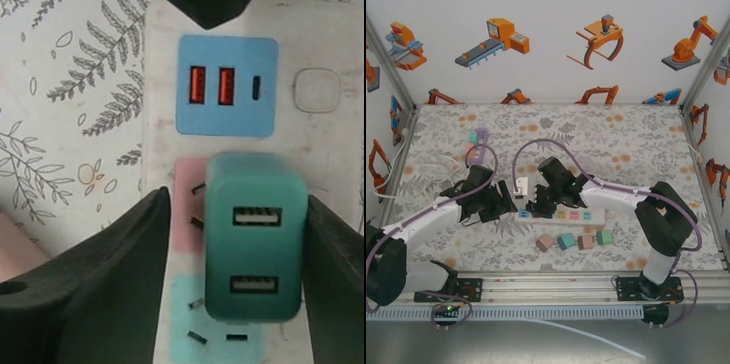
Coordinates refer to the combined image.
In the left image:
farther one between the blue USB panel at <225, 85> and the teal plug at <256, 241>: the blue USB panel
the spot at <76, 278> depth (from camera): 85 mm
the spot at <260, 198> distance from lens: 119 mm
